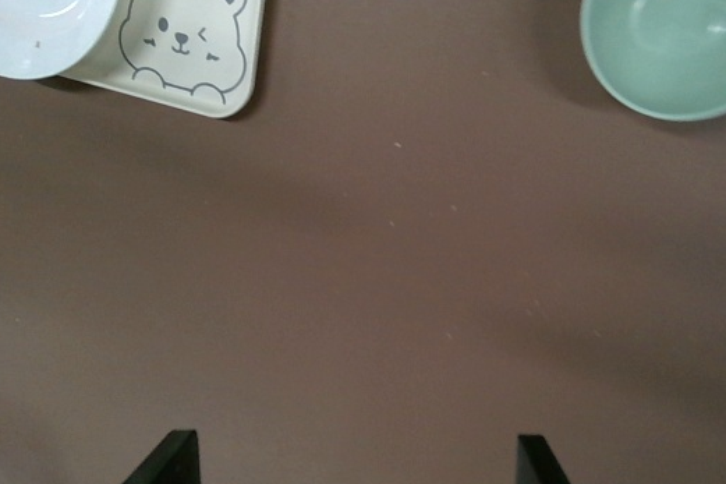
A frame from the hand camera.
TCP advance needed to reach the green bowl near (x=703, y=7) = 0.191 m
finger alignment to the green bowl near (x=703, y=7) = right 0.203 m / up 0.190 m
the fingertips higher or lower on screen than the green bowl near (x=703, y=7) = lower
